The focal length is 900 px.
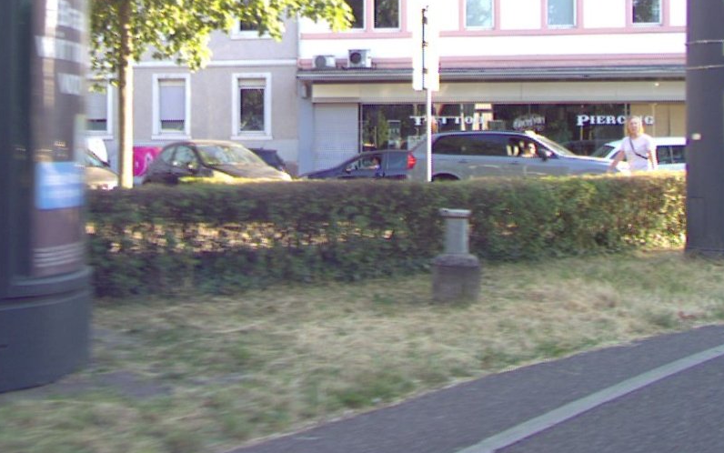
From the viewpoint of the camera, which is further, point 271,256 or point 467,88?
point 467,88

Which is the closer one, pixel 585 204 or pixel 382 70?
pixel 585 204

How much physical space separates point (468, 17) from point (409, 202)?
24.0 m

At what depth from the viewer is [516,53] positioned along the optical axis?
1246 inches

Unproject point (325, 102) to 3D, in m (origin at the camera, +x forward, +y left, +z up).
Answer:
(31.89, 1.31, 4.19)

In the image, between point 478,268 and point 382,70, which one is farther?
point 382,70

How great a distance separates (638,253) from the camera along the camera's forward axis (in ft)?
36.3

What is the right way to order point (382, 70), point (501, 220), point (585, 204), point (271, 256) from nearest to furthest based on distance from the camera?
point (271, 256) < point (501, 220) < point (585, 204) < point (382, 70)

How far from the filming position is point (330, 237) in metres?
8.30

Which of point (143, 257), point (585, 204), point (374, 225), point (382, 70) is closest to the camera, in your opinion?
point (143, 257)

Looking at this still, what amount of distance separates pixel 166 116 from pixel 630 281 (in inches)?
1003

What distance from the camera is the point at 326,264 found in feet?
27.1

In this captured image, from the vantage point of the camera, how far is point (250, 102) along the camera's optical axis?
37.4 m

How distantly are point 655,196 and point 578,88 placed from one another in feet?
67.8

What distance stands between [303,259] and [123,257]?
159 cm

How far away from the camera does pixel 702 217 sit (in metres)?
10.1

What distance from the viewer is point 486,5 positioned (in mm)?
31813

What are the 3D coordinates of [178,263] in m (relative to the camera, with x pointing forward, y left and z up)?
(7.63, 1.56, -0.31)

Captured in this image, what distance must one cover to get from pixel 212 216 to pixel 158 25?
9225 millimetres

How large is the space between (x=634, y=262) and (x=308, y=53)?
23.2 m

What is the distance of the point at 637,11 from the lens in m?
35.0

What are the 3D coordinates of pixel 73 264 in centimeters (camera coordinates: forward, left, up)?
(714, 234, -31)

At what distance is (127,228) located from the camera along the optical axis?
742cm
